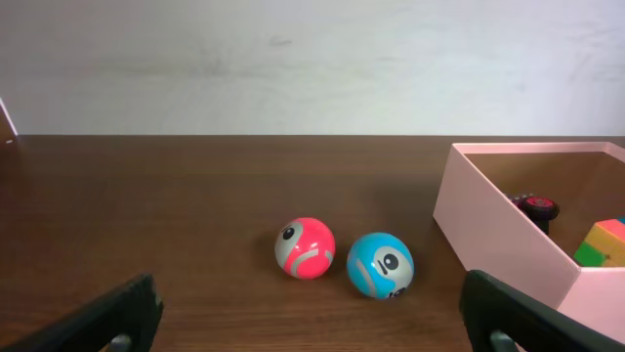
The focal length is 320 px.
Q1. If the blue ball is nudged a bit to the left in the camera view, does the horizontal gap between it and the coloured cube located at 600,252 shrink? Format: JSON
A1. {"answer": "no"}

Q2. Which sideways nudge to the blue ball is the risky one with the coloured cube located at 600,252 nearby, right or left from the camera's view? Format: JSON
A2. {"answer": "right"}

